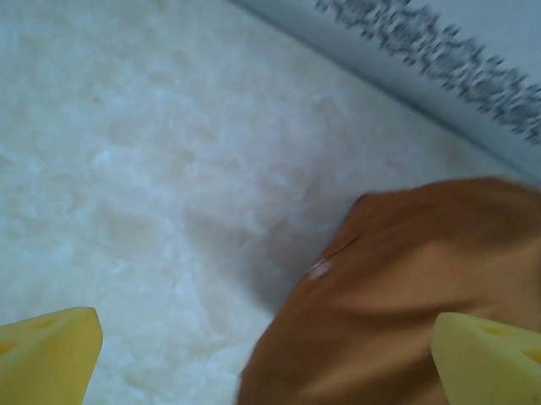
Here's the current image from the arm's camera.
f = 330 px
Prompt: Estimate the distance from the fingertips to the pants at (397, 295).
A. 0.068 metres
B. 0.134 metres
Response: B

